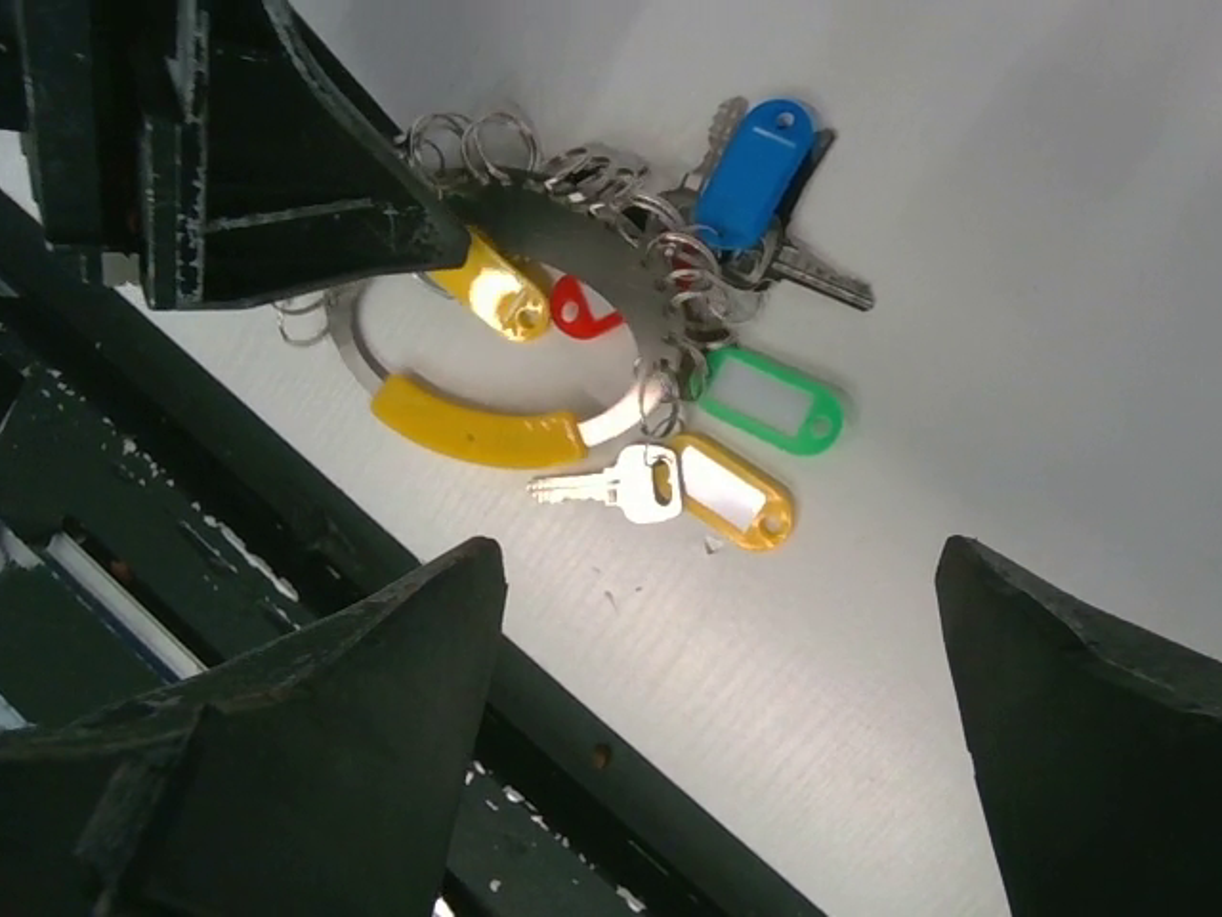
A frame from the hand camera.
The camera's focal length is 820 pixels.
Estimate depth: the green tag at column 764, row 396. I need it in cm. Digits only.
25.1
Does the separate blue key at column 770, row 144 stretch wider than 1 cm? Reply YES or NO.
YES
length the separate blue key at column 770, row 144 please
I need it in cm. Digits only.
4.9
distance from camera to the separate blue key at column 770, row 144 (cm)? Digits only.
23.9
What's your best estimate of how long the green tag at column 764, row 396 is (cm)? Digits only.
4.4
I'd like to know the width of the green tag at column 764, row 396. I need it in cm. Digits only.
2.3
